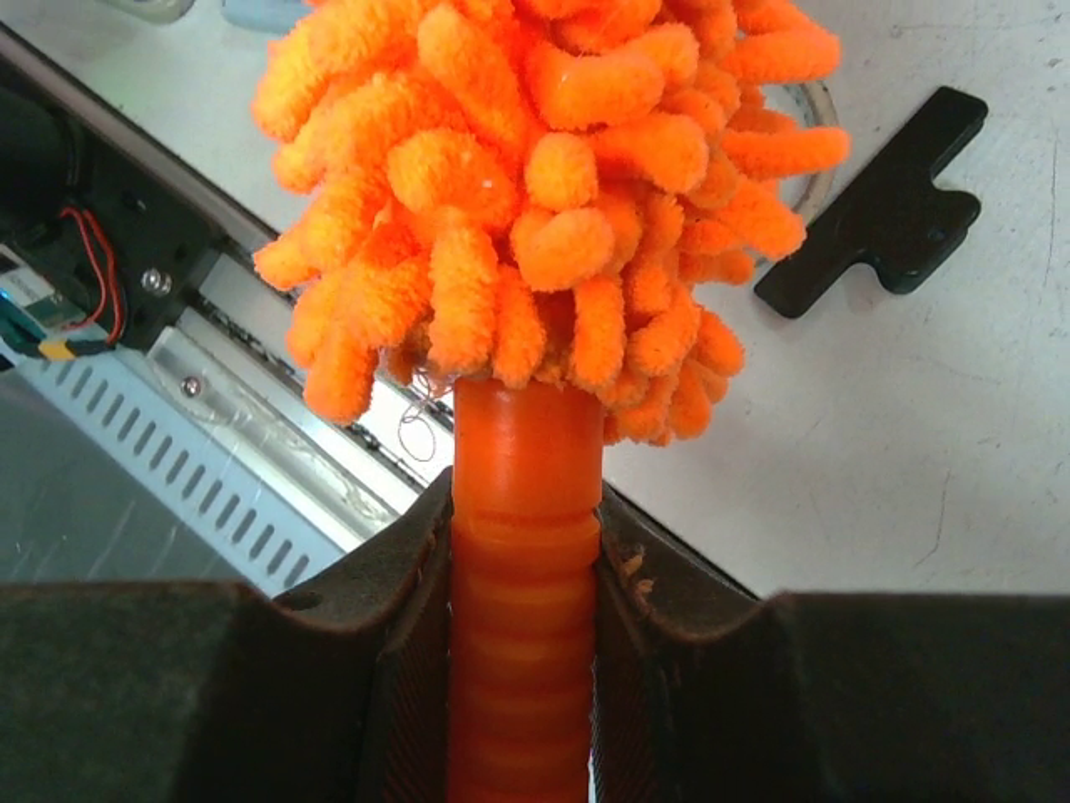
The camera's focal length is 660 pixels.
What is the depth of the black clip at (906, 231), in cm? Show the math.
True size ≈ 4.3 cm
Endpoints: (853, 182), (940, 263)
Size in the image = √((940 - 853)² + (263 - 182)²) = 119 px
Distance = focal length · true size / size in the image = 660 · 4.3 / 119 = 23.8 cm
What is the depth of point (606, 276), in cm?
9.3
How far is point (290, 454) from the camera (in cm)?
29.5
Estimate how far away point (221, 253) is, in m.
0.30
